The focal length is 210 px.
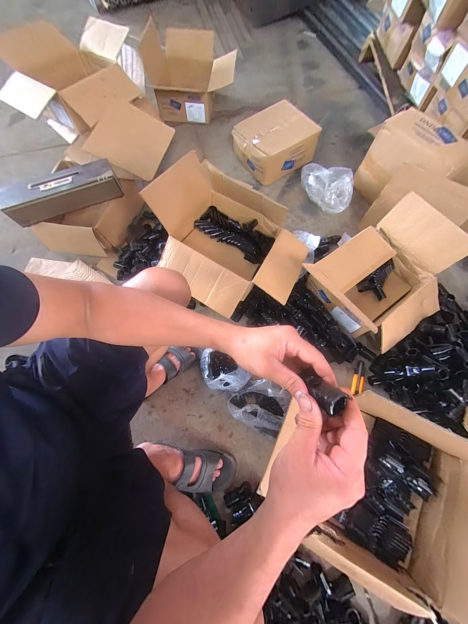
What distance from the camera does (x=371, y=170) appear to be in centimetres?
94.0

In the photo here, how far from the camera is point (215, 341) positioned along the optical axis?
31.0 centimetres

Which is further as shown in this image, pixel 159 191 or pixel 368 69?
pixel 368 69

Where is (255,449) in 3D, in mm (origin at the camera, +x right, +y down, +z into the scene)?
(66, 428, 653)

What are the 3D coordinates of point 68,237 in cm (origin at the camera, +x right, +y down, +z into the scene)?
(-66.5, -30.2, 84.5)

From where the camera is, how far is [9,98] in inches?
39.47

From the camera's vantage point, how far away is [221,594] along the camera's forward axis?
20.6 centimetres

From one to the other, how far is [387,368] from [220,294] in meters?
0.610

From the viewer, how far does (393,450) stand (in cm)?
56.5

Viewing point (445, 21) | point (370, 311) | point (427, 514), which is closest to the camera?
point (427, 514)

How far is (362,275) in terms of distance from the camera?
74.1 cm

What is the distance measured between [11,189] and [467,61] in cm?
188.5

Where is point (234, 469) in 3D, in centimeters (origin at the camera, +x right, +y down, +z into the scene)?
(0.3, 47.6, 63.2)

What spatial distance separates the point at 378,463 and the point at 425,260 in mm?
687

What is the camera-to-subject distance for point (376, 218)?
35.84 inches

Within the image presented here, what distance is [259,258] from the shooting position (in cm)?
78.9

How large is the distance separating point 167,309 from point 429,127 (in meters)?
1.189

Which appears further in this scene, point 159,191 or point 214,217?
point 214,217

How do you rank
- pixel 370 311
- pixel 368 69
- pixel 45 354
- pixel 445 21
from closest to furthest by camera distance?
pixel 45 354 < pixel 370 311 < pixel 445 21 < pixel 368 69

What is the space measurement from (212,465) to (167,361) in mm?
333

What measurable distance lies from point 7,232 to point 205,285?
113.6 centimetres

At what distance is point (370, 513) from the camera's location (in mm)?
540

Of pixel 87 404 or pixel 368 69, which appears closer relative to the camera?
pixel 87 404
